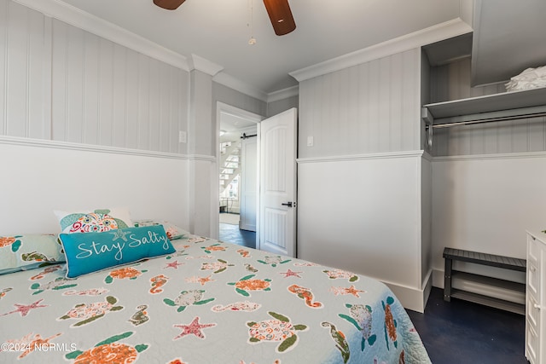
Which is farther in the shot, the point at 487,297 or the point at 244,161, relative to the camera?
the point at 244,161

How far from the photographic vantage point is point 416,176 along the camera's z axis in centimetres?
212

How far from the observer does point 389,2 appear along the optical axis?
68.0 inches

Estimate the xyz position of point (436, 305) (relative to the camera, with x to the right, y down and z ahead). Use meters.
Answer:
(1.47, 1.12, 2.19)

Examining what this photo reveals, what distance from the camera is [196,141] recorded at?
2.62 metres

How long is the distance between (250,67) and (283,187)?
1.46 meters

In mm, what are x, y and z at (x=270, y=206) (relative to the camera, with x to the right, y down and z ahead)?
(-40, 334, 3281)

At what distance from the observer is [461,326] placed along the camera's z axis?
1.87 metres

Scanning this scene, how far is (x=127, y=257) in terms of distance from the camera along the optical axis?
4.53ft

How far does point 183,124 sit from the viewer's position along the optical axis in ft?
8.57

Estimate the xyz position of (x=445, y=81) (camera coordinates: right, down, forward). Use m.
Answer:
(1.76, -1.03, 2.48)

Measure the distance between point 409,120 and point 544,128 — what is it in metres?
1.08

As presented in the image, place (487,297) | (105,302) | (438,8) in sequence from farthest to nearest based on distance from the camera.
(487,297)
(438,8)
(105,302)

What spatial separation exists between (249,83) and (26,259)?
2.74 metres

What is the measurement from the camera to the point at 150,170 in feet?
7.60

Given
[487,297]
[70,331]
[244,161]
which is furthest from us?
[244,161]

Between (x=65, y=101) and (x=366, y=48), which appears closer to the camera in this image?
(x=65, y=101)

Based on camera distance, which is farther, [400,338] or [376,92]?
[376,92]

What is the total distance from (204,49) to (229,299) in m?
2.34

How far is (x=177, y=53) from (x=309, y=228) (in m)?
2.33

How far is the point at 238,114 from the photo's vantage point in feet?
10.6

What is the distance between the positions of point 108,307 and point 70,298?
0.21 m

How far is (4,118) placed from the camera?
1.59 m
